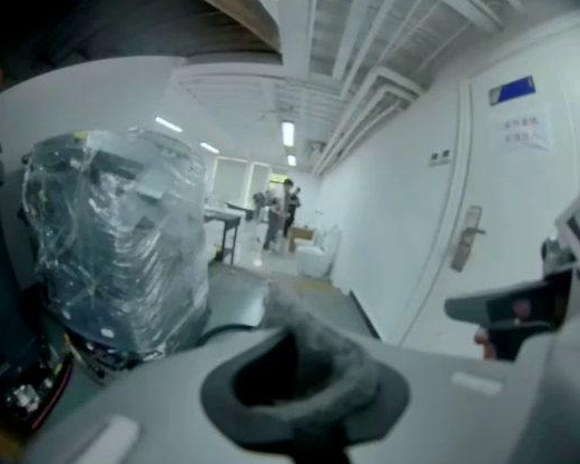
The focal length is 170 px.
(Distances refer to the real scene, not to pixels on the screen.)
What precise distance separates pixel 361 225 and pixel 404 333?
139.5cm

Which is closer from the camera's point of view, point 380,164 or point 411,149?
point 411,149

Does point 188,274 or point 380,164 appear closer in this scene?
point 188,274

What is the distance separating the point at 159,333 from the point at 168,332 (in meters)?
0.059

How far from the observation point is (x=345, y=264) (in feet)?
7.263

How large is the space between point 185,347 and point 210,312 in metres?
0.452

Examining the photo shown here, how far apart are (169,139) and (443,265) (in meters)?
1.327

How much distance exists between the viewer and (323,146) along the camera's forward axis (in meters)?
3.805

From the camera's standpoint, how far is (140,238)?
39.2 centimetres

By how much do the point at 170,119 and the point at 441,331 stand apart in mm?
5191

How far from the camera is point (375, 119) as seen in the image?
1.727m

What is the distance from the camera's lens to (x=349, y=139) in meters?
2.743

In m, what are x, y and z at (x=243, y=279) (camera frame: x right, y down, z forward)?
(-0.496, 0.502, 1.693)

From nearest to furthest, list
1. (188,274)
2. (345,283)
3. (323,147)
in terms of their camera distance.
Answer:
(188,274), (345,283), (323,147)

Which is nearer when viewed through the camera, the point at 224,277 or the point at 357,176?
the point at 224,277

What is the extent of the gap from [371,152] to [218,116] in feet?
10.088

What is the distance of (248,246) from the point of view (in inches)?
143.46

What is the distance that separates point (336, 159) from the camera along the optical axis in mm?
4005

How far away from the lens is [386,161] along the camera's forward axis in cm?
162.4

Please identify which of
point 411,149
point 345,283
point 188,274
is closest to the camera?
point 188,274

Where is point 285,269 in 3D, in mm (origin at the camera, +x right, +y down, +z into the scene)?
(-79, 651, 2829)

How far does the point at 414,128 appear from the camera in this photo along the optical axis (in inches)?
45.26

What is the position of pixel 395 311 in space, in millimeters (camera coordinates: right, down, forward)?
(748, 554, 987)
